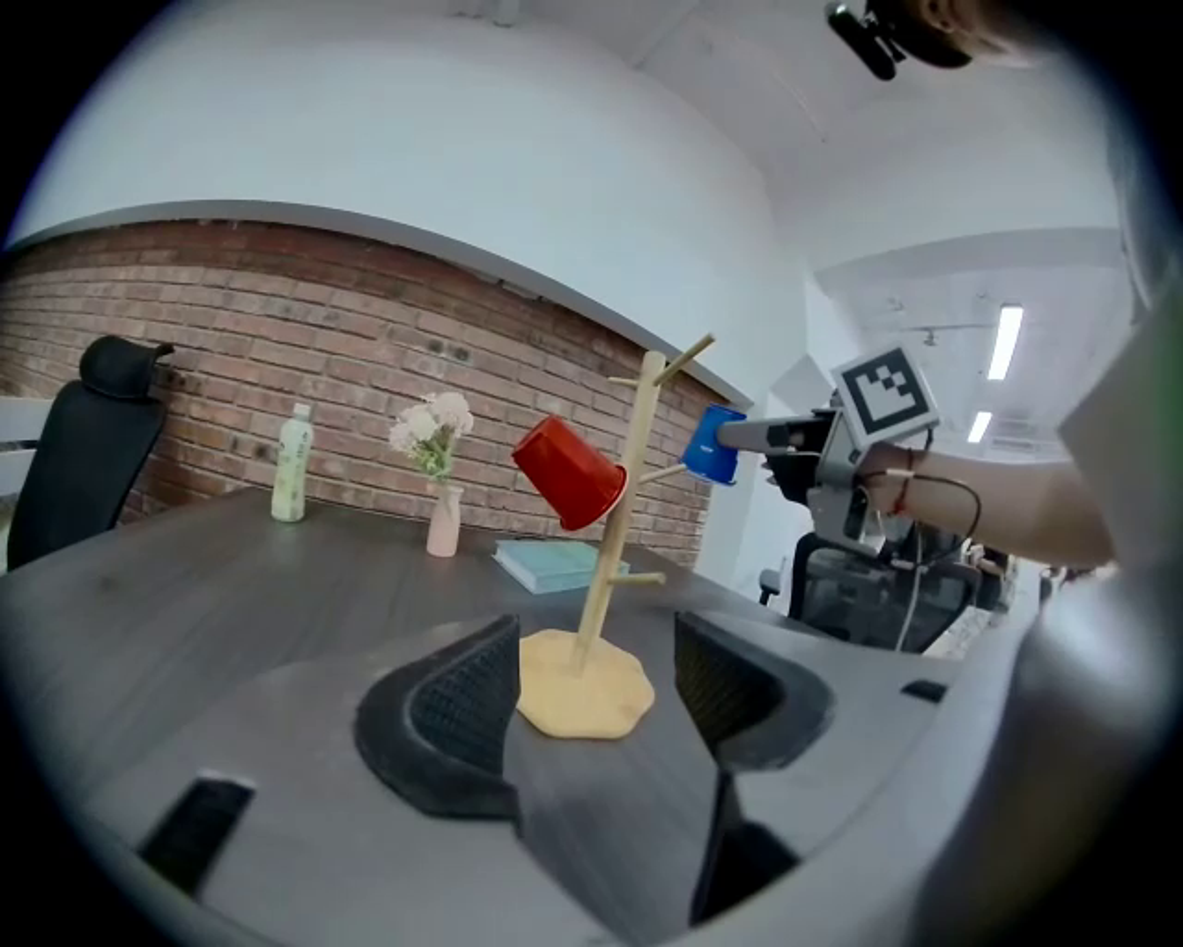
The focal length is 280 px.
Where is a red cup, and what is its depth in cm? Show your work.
Position in the image: (564, 468)
Edge pixels: (532, 429), (606, 512)
Apparent size = sqrt((606 - 532)^2 + (512 - 429)^2) = 111 px
True size ≈ 8.2 cm
Distance from the camera = focal length * true size / apparent size = 280 * 8.2 / 111 = 20.7 cm
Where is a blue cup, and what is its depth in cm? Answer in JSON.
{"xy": [712, 461], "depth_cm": 26.9}
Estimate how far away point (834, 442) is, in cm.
17.1
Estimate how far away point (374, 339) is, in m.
0.55
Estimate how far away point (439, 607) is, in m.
0.32
